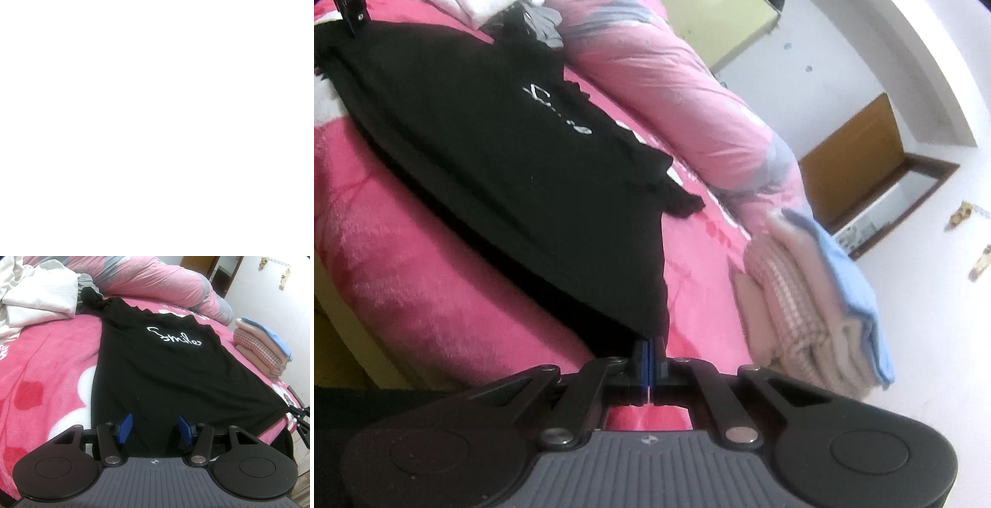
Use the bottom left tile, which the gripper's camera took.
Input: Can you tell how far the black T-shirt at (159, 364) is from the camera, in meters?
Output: 0.242m
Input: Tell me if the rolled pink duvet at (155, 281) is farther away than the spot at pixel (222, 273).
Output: no
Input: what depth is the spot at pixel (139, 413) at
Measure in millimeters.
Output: 158mm
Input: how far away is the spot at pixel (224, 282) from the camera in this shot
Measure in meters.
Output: 1.824m
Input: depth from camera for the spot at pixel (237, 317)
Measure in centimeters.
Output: 159.5cm
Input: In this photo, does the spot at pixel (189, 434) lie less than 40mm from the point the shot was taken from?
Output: no
